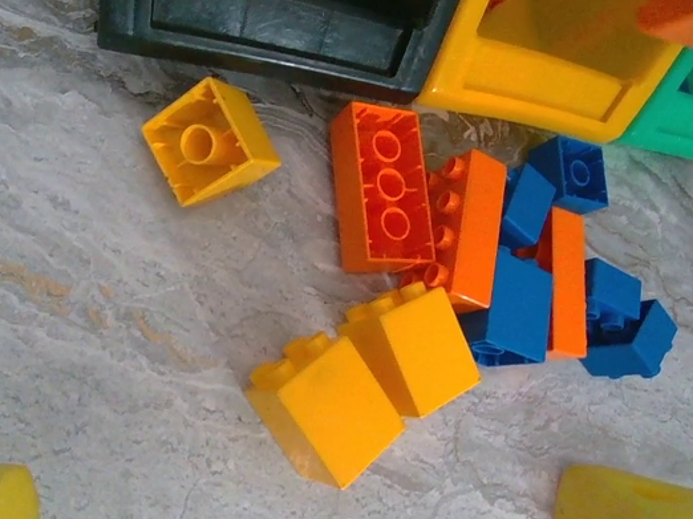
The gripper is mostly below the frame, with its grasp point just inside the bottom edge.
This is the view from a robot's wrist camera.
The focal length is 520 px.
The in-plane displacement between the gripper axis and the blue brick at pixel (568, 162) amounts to 133mm right and 23mm up.
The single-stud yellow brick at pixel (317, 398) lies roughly 72mm from the fingertips.
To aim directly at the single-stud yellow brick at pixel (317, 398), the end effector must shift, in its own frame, down.
